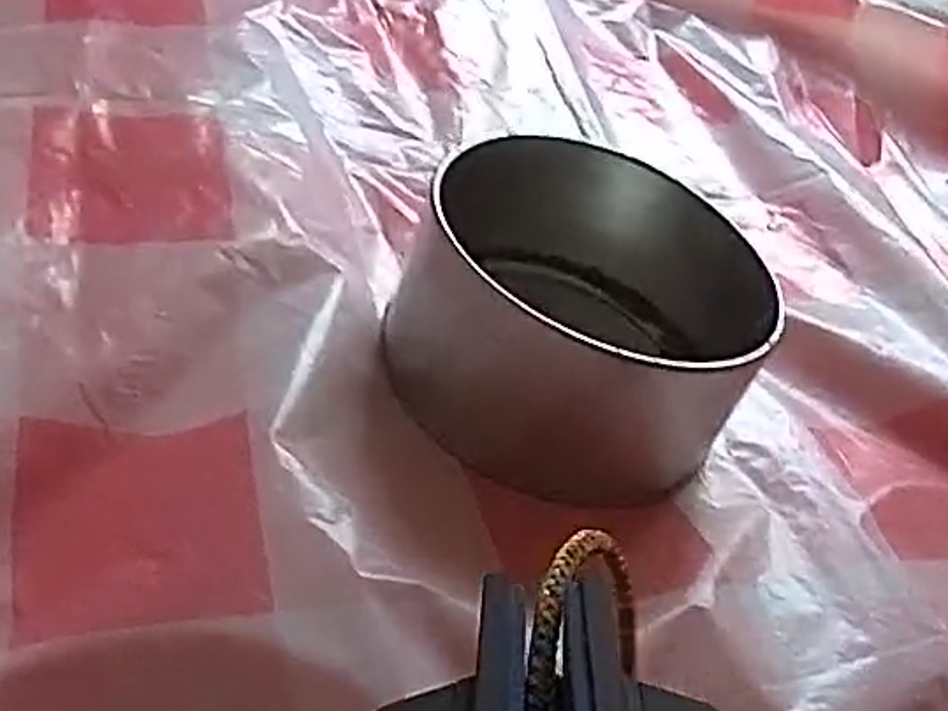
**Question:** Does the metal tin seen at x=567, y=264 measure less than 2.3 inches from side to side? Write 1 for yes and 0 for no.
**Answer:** 0

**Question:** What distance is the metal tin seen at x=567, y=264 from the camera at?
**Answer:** 32.5 centimeters

